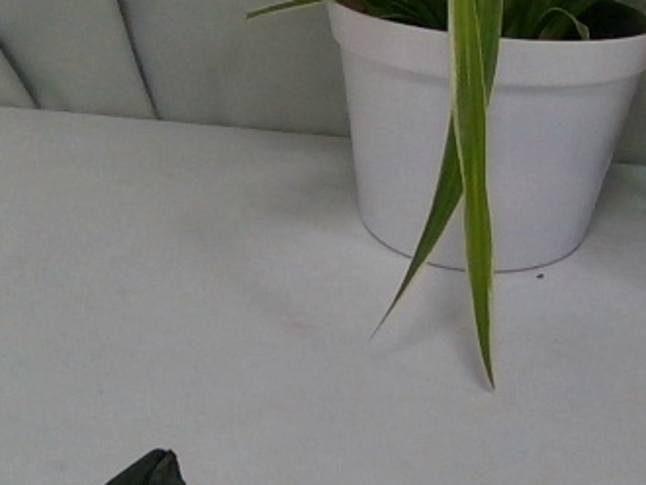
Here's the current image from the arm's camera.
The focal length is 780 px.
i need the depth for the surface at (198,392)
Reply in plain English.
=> 33.3 cm.
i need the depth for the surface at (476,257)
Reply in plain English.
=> 29.4 cm.
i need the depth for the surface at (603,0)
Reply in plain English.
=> 43.0 cm.
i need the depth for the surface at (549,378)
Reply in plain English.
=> 33.7 cm.
